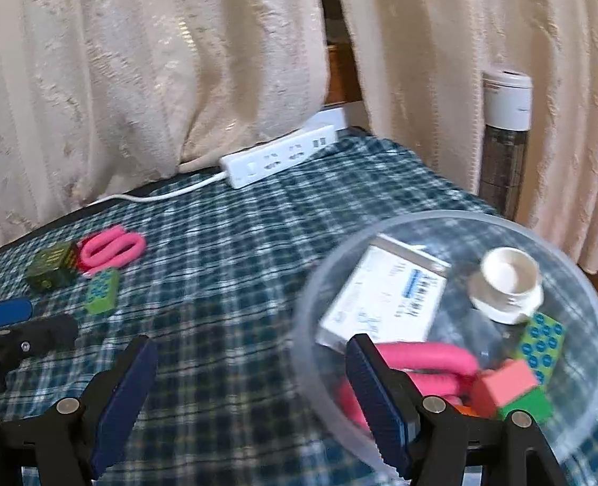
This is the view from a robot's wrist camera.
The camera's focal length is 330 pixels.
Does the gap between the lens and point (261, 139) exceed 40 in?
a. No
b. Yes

a.

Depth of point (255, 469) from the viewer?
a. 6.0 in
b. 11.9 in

a.

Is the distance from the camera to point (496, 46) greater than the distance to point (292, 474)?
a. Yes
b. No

a.

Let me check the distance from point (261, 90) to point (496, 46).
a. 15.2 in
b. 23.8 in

b.

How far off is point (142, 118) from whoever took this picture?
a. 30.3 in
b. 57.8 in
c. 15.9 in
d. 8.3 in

c.

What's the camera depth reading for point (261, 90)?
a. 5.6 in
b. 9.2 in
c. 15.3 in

c.

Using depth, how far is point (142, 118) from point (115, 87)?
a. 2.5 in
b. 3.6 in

a.

